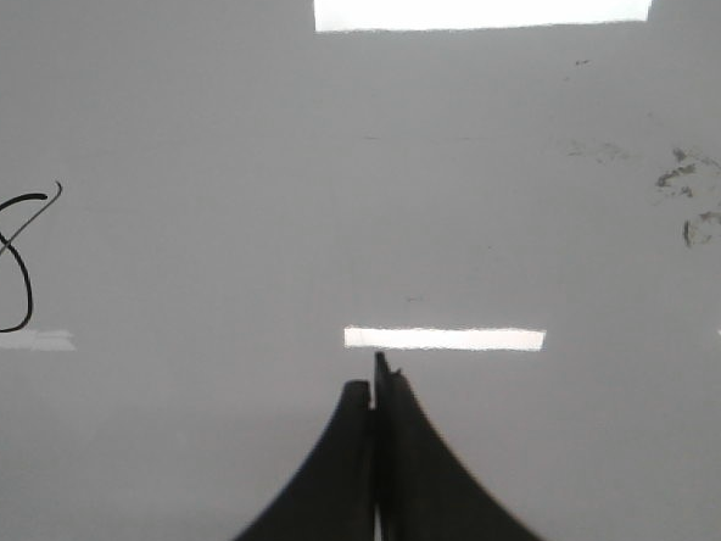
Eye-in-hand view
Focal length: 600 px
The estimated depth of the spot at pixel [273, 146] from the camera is 0.361 m.
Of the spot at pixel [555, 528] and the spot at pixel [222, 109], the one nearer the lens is the spot at pixel [555, 528].
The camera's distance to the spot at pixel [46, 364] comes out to 0.348 m.
